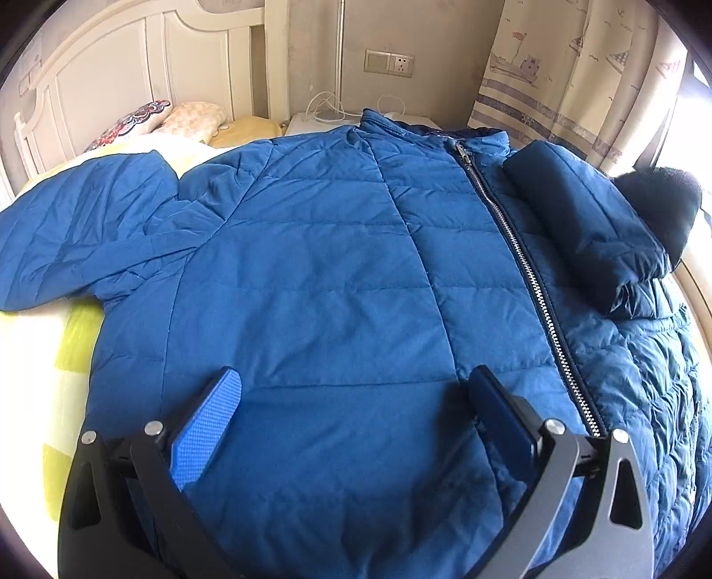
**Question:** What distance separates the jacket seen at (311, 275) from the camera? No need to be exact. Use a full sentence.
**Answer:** In camera coordinates, the jacket seen at (311, 275) has a depth of 142 mm.

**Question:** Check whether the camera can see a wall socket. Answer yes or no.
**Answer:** Yes

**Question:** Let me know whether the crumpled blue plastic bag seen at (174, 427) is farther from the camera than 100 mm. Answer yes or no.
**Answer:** I can't spot any crumpled blue plastic bag.

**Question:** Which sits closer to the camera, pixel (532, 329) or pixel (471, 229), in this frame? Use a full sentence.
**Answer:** Comparing how far pixel (532, 329) and pixel (471, 229) are from the camera, the nearer is pixel (532, 329).

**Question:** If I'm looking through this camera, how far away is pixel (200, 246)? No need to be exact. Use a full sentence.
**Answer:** Seen from the camera, pixel (200, 246) lies at a depth of 148 mm.

